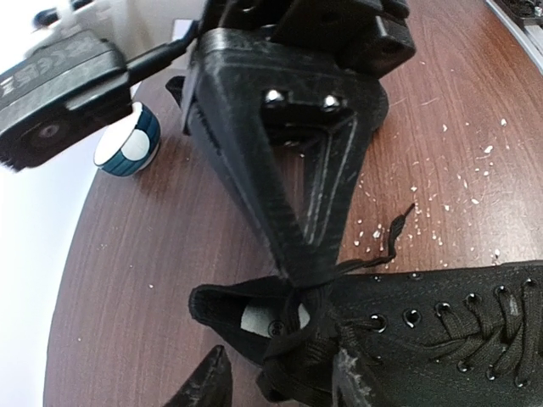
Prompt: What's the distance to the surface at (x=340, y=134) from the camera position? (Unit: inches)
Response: Roughly 3.9 in.

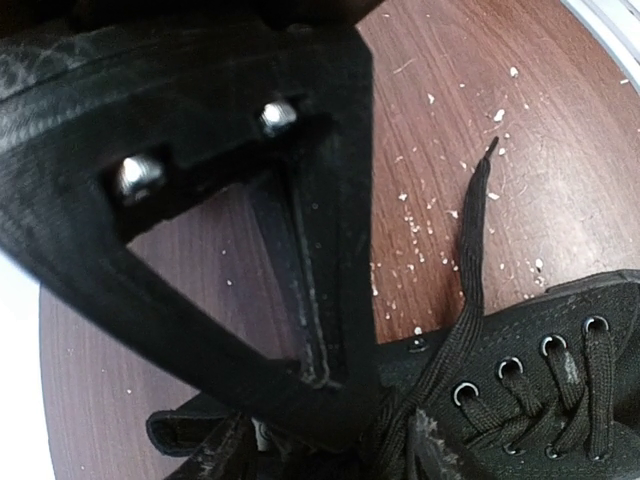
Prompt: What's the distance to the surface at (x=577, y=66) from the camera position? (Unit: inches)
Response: Roughly 5.5 in.

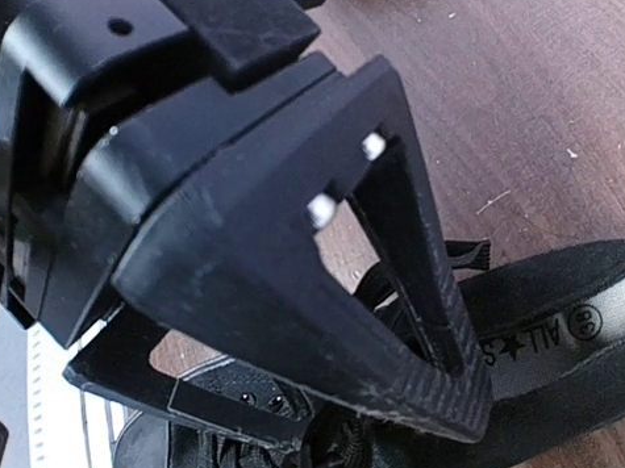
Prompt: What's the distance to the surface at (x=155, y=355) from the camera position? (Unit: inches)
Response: Roughly 10.0 in.

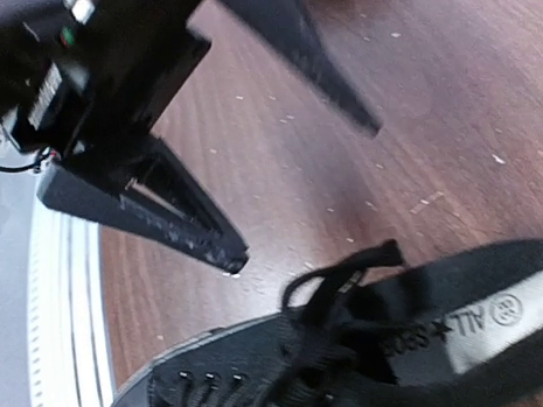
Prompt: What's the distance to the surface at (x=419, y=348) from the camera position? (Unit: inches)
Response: Roughly 5.8 in.

